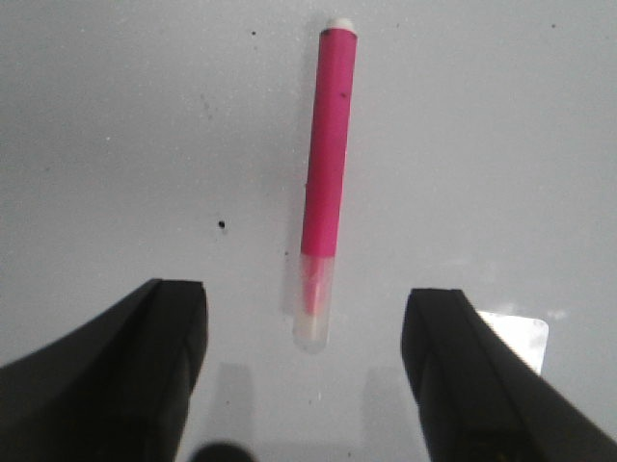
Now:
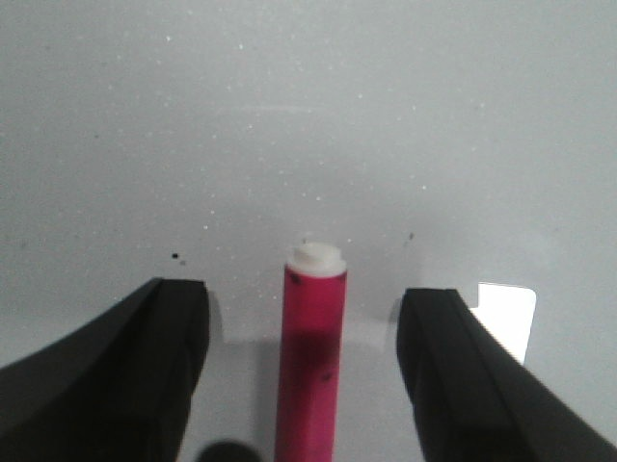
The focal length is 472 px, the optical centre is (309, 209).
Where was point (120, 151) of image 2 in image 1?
out of view
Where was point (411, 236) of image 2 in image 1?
[397, 30]
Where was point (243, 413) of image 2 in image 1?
[288, 145]
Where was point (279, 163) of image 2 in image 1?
out of view
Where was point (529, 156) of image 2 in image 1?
out of view
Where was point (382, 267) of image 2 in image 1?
[378, 50]
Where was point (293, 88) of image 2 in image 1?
out of view
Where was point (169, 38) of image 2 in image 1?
out of view
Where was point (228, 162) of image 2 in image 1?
out of view
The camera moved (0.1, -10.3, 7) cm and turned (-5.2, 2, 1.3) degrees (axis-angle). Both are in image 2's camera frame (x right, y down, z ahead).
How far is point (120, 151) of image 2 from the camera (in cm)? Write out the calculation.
In image 1: out of view, so can't triangulate
Estimated depth: about 12.3 cm
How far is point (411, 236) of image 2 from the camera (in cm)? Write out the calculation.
In image 1: (397, 30)
Lens distortion: small
With the camera's turn undone = (397, 30) rotated by (5.2, -2, -1.3) degrees = (379, -22)
Parallax in y = -22 - 236 = -258 px
Pixels from centre = -22 - 209 = -231 px
Depth = (focal length * move down - pixels from centre * move ahead) / parallax = (472 * (-10.3) - (-231) * 7) / (-258) = (-4861.6 - (-1617)) / (-258) = -3244.6 / (-258) = 12.6 cm
